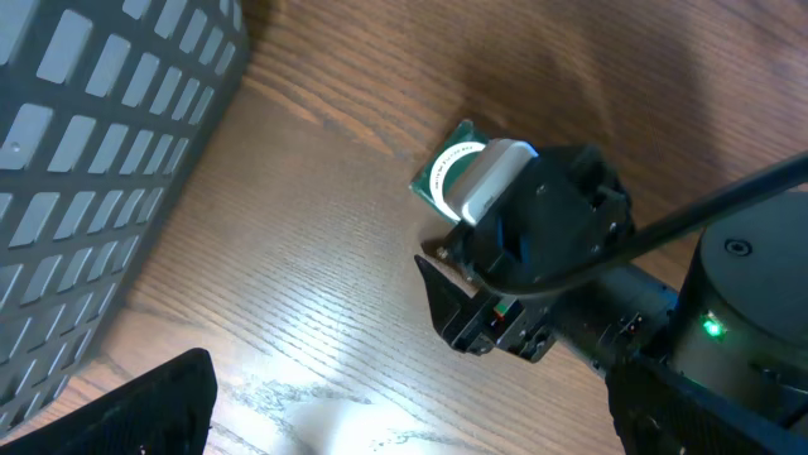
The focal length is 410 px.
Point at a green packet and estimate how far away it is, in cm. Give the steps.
Location: (467, 140)
Edge pixels: (431, 205), (487, 138)
Size in the image = √((487 − 431)² + (205 − 138)²) = 87 px
Physical size ≈ 6.1 cm
Distance from the camera = focal length × physical size ÷ size in the image = 410 × 6.1 ÷ 87 = 28.7 cm
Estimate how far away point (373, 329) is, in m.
0.320
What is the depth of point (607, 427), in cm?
32.0
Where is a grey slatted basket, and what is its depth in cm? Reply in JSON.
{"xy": [121, 68], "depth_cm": 17.7}
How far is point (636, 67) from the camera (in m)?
0.305
